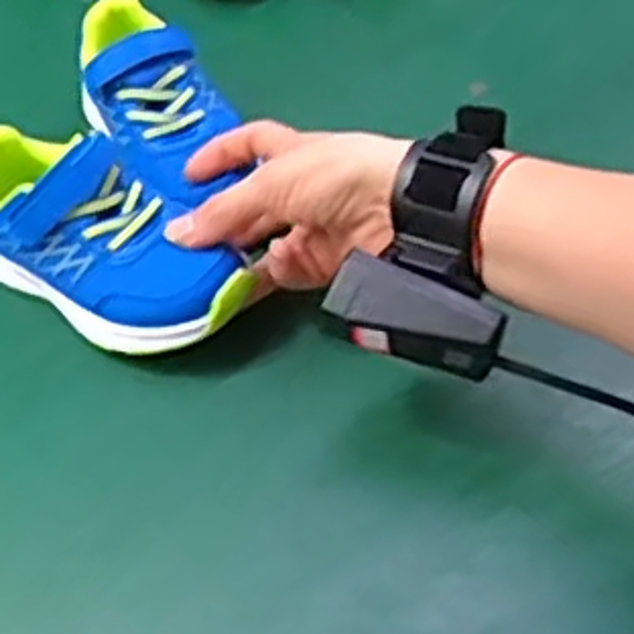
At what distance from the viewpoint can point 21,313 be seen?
0.57 m

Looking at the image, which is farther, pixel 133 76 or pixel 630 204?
pixel 133 76

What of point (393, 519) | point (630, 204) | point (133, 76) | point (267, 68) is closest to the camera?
point (630, 204)

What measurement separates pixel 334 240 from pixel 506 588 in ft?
0.56

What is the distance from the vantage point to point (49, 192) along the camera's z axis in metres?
0.54

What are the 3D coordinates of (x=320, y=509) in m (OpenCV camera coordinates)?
(0.001, 0.079, 0.487)

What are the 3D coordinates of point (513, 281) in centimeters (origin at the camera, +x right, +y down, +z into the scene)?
(7.6, -1.4, 46.5)

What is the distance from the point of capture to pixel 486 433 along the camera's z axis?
0.52 meters

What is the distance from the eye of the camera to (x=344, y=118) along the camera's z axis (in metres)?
0.78

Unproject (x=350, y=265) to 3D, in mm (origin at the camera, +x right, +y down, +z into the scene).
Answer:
(13, -21, 479)

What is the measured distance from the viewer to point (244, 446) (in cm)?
50.7

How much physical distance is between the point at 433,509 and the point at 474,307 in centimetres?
8.9

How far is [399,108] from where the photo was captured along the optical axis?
2.535 feet

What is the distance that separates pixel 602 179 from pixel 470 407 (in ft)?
0.42

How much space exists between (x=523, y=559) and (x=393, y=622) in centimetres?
6.1

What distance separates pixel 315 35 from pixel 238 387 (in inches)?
12.29

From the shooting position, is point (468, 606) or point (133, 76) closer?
point (468, 606)

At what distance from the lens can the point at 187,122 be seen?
594 millimetres

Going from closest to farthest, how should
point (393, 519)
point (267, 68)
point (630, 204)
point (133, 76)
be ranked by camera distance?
point (630, 204), point (393, 519), point (133, 76), point (267, 68)

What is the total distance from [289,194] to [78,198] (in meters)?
0.11

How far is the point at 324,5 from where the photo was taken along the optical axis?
74.4cm

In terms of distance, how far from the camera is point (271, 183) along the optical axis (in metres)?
0.51
